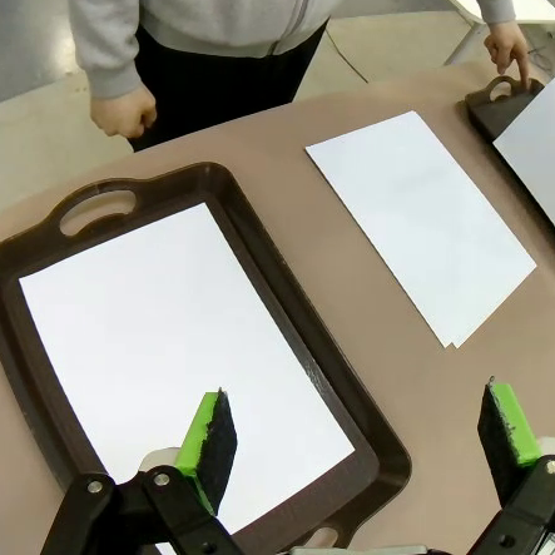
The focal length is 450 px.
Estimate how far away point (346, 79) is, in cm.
200.3
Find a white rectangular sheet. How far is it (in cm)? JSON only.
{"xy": [459, 261], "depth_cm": 57.2}
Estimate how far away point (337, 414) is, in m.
0.42
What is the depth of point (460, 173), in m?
0.64
